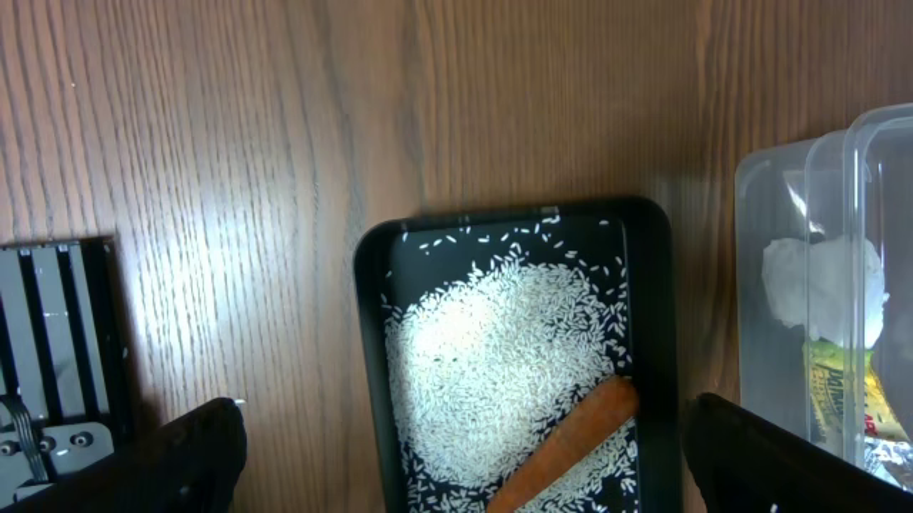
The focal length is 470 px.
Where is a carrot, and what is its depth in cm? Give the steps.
Position in the image: (564, 442)
Endpoints: (549, 435), (573, 465)
Size in pixels = √((573 − 549)² + (465 − 435)²) = 38 px
True size ≈ 2.4 cm
Depth = focal length × true size / size in pixels = 470 × 2.4 / 38 = 29.7 cm
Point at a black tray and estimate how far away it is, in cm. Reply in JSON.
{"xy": [368, 356], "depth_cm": 29.8}
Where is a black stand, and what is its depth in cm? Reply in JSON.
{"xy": [57, 356], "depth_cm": 26.3}
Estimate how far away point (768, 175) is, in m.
0.30
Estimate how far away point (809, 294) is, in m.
0.28
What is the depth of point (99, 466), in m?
0.06
